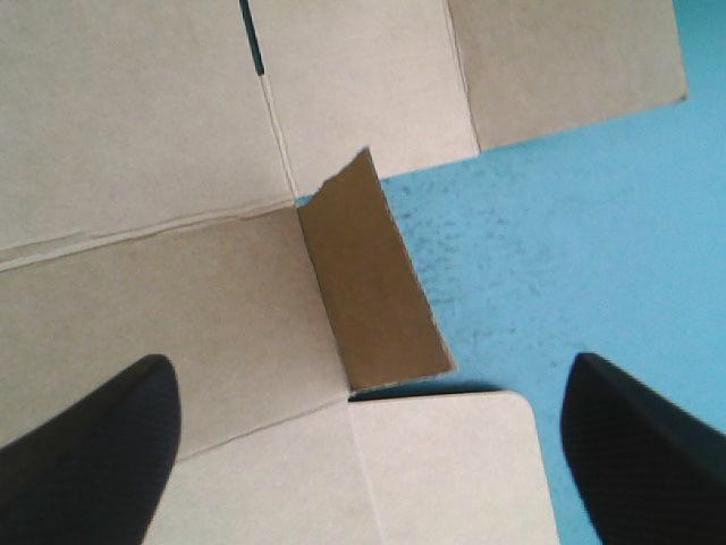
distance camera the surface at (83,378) Roughly 24.2 centimeters.
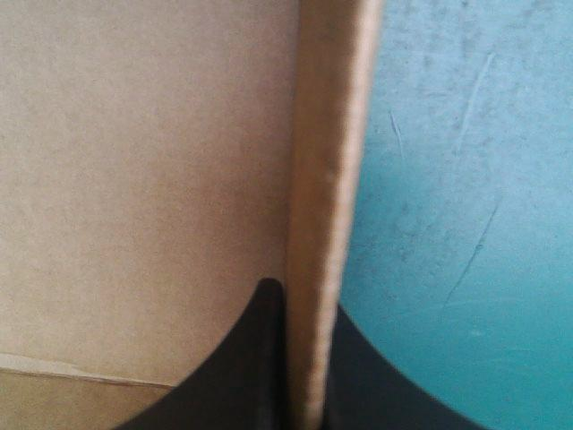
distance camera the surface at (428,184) Roughly 15.6 centimeters.
